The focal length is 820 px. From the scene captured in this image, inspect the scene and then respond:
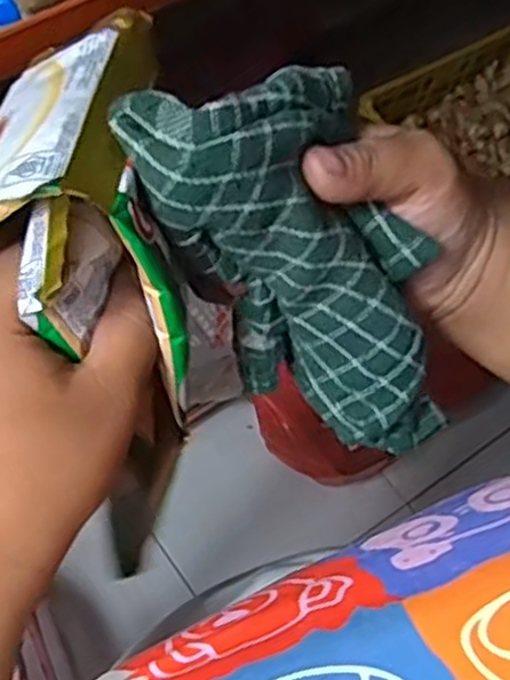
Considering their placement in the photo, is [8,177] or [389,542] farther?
[389,542]

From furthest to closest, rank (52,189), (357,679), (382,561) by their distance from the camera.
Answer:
(382,561) > (52,189) > (357,679)

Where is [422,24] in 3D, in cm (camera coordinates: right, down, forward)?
(39.2, -75.0, 210.7)

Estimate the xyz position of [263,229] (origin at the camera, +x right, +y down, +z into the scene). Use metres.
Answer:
(0.002, -0.035, 0.267)

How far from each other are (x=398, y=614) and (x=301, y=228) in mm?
121

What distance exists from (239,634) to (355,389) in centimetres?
11.4

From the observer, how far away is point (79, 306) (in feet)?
0.88

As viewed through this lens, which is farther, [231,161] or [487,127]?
[487,127]

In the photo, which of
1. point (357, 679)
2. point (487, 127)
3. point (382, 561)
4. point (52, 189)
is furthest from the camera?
point (487, 127)

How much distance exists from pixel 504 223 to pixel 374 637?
0.18 m

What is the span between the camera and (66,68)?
0.892 ft

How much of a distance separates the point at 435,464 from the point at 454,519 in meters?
1.25

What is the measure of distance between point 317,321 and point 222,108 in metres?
0.10

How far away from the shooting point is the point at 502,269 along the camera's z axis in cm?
33.3

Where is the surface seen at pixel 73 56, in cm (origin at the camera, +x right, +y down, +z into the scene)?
(-6.0, -9.3, 27.5)

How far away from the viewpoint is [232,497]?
4.489 ft

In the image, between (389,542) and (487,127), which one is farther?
(487,127)

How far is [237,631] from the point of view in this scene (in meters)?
0.25

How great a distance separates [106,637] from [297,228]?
4.148ft

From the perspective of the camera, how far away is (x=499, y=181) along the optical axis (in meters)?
1.81

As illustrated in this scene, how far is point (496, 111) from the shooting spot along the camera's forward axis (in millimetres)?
1743

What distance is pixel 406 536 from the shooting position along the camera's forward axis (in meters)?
0.27

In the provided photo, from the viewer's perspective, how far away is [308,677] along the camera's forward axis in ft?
0.69
